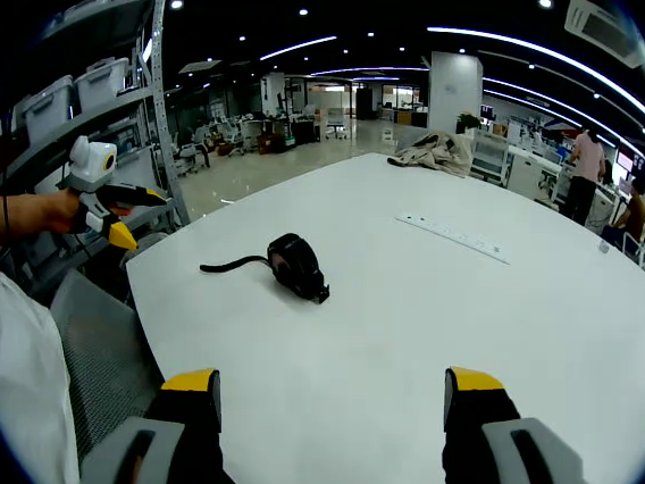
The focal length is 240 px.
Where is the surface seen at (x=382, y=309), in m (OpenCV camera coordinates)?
(0.088, 0.100, 0.340)

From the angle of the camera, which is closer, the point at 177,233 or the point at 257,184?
the point at 177,233

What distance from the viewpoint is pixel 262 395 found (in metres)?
0.235

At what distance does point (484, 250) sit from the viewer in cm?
44.5

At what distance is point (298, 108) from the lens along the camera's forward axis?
537.2cm

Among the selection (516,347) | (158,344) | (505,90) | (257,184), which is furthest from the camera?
(505,90)

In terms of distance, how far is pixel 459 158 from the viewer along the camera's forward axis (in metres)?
0.925

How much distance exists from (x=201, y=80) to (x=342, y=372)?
719.4 centimetres

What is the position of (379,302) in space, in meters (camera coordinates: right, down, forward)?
(0.087, 0.092, 0.351)

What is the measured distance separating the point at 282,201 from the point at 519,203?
0.853 meters

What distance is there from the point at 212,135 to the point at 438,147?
17.633 feet

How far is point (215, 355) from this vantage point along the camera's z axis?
0.282 meters

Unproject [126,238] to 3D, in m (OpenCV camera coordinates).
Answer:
(-0.262, -0.011, 0.243)

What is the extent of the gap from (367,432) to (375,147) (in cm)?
490.8

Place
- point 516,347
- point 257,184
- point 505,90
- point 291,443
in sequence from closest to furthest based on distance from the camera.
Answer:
point 291,443
point 516,347
point 257,184
point 505,90

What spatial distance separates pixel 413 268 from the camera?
412 millimetres

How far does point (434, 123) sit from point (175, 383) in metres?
6.085

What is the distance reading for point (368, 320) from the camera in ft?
1.062

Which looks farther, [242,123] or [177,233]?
[242,123]

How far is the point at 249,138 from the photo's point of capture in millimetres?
4810

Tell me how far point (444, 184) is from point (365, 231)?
47.8 centimetres

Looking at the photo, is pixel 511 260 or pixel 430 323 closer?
pixel 430 323

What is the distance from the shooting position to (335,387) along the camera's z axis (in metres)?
0.242
